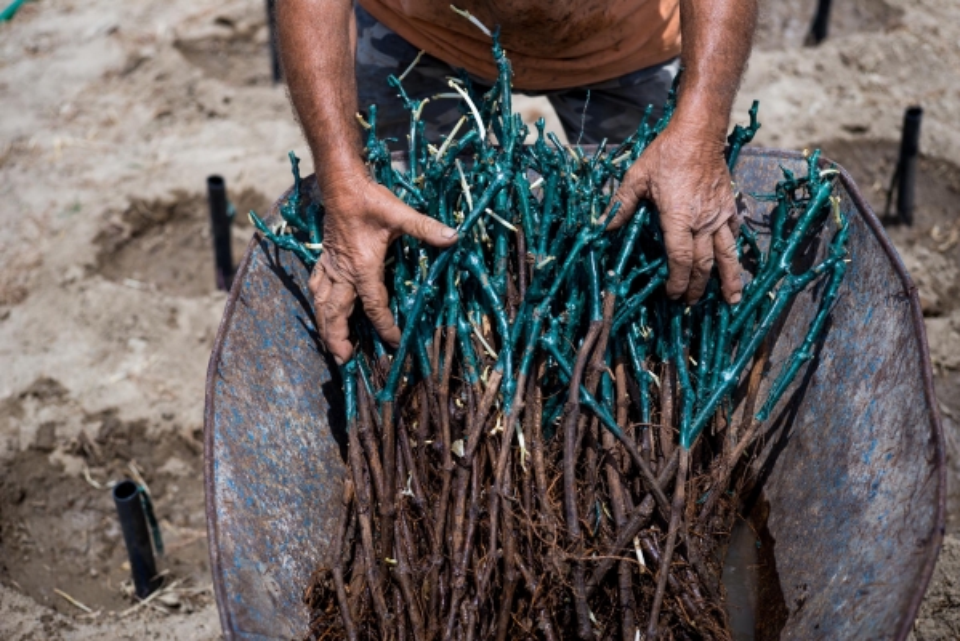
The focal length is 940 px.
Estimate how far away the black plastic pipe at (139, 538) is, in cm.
255.5
